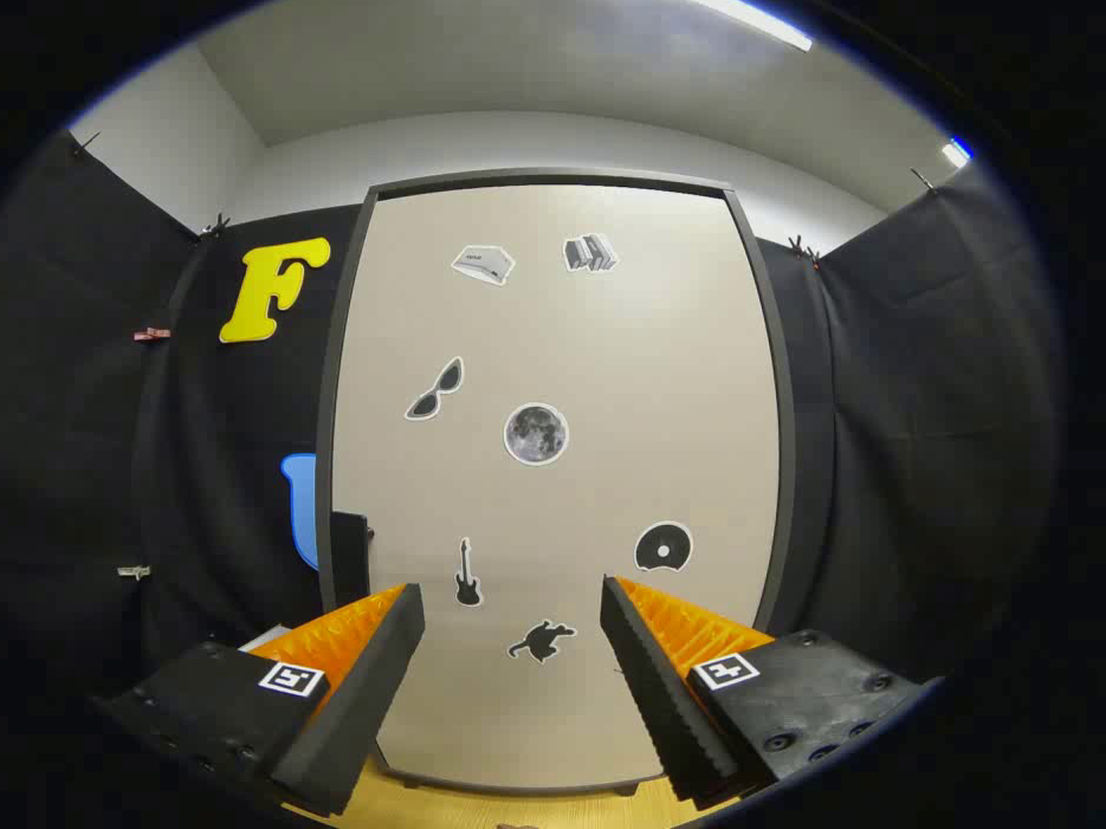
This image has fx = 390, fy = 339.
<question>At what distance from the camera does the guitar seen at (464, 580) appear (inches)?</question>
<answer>~10.0 inches</answer>
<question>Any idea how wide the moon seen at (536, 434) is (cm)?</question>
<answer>~4.4 centimetres</answer>
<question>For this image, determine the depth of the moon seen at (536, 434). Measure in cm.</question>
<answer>~26.3 centimetres</answer>
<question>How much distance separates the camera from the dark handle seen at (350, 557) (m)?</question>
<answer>~0.261 metres</answer>
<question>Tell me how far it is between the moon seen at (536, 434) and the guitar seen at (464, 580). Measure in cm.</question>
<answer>~13.0 centimetres</answer>
